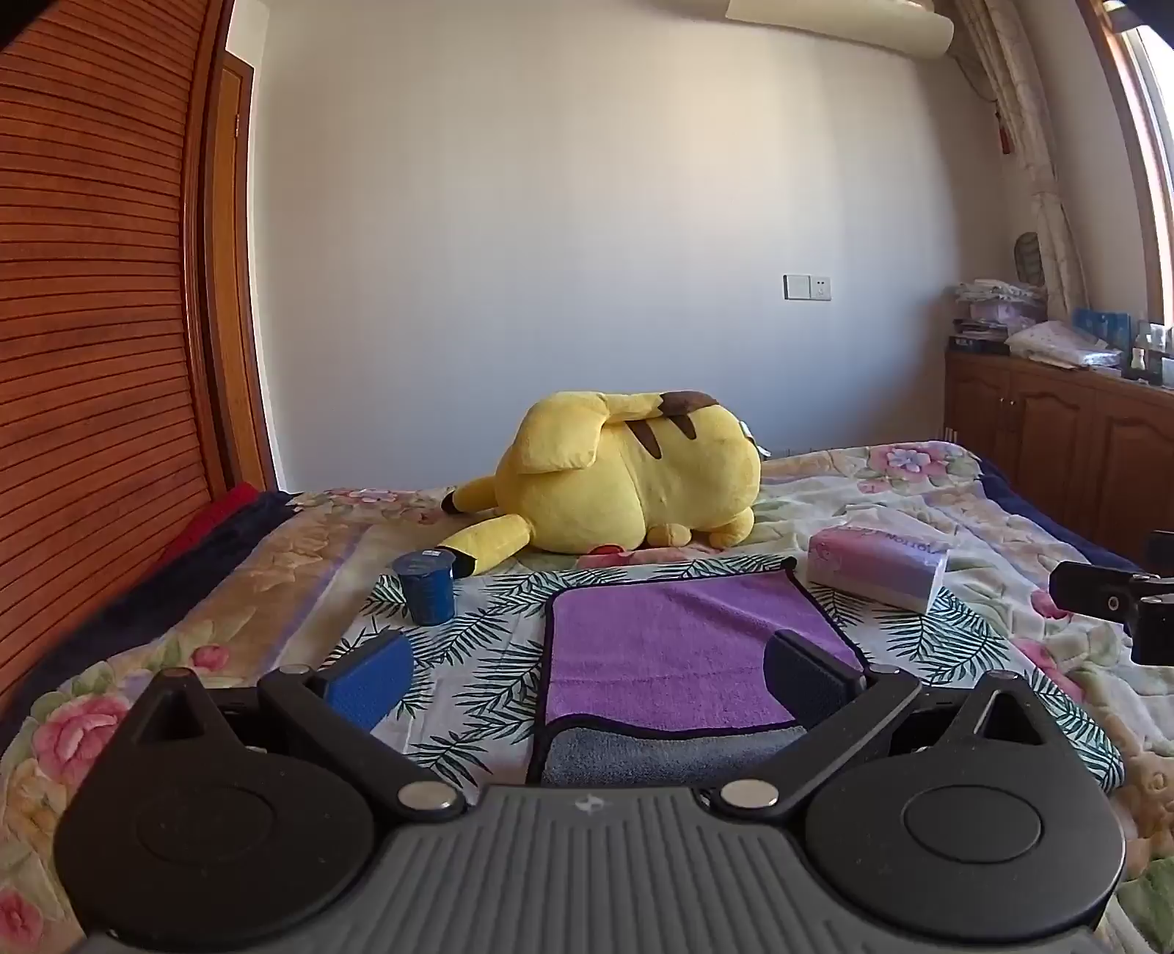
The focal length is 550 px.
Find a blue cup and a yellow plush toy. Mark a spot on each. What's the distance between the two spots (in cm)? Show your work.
Blue cup: at (425, 571), depth ≈ 52.8 cm
Yellow plush toy: at (593, 472), depth ≈ 72.0 cm
Gap across the image ≈ 20.1 cm
Depth gap = 72.0 − 52.8 = 19.2 cm
Straight-line distance = √(gap across the image² + depth gap²) = √(20.1² + 19.2²) = 27.8 cm
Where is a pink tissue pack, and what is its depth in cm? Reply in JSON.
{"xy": [878, 564], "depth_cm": 51.7}
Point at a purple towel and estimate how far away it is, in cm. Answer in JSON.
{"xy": [666, 657], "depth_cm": 46.5}
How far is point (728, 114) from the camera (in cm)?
141.7
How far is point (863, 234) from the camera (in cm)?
153.2
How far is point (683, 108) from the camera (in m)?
1.413
